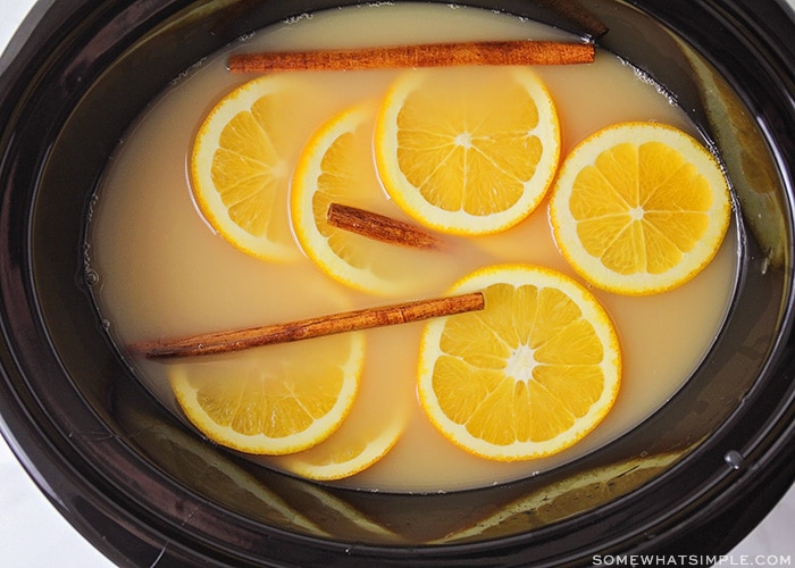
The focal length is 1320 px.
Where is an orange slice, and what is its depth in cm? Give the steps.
Pixel: (520, 365)
Edges: (432, 422), (604, 312)
Size in pixels = sqrt((604 - 432)^2 + (422 - 312)^2) = 204 px
True size: about 7.7 cm
Depth = focal length * true size / size in pixels = 1320 * 7.7 / 204 = 49.8 cm
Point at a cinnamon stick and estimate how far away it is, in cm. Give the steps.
Pixel: (417, 57)
Edges: (229, 64), (591, 50)
Size in pixels = sqrt((591 - 229)^2 + (64 - 50)^2) = 362 px
True size: about 13.9 cm
Depth = focal length * true size / size in pixels = 1320 * 13.9 / 362 = 50.7 cm
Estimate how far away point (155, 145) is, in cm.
51.0
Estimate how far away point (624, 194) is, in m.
0.501
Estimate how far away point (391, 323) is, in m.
0.497
